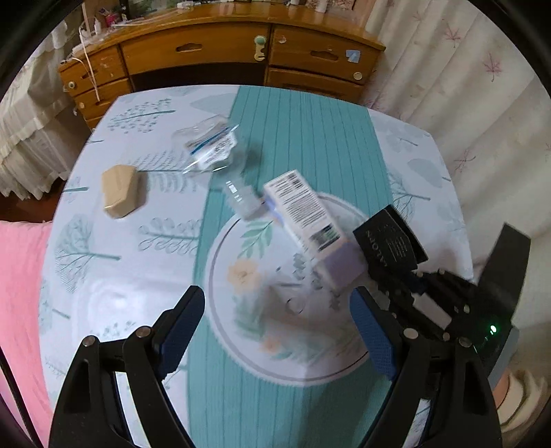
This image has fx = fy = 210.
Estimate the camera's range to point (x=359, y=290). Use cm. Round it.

10 centimeters.

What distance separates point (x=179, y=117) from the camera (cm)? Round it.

Approximately 25 centimeters.

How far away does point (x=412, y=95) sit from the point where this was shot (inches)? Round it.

It's 15 inches away.

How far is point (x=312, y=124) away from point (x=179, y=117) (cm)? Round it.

Best guess: 19 centimeters.

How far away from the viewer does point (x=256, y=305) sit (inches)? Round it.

Close to 7 inches.

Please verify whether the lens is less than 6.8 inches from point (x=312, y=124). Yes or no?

no

